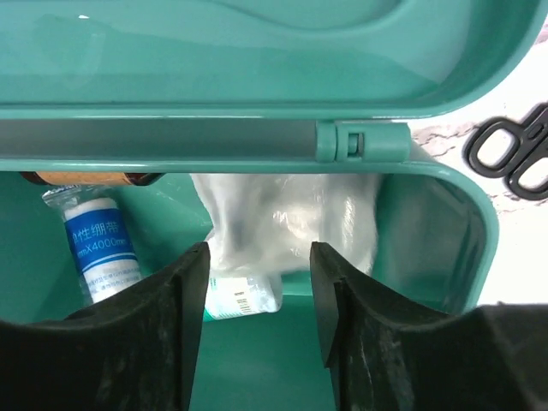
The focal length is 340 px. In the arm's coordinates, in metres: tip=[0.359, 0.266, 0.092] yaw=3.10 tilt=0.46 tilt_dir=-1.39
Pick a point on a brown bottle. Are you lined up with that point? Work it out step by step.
Brown bottle: at (44, 180)
Where the gripper would land: (268, 213)
Gap right in the image ≈ -0.117 m
Gap up in the image ≈ 0.018 m
Image right, in the arm's axes = (cos(yaw), sin(yaw)) = (cos(3.10), sin(3.10)) = (-0.999, 0.042)
Image up, in the arm's axes = (-sin(yaw), cos(yaw)) = (-0.042, -0.999)
Move = gap right × image right + gap up × image up = -0.117 × (-0.999, 0.042) + 0.018 × (-0.042, -0.999) = (0.116, -0.023) m
Target = tip + move = (0.359, 0.266) + (0.116, -0.023) = (0.475, 0.243) m
Length of the move = √(0.116² + (-0.023)²) = 0.118 m
Lined up (within 0.02 m)? 0.118 ≥ 0.02, so no
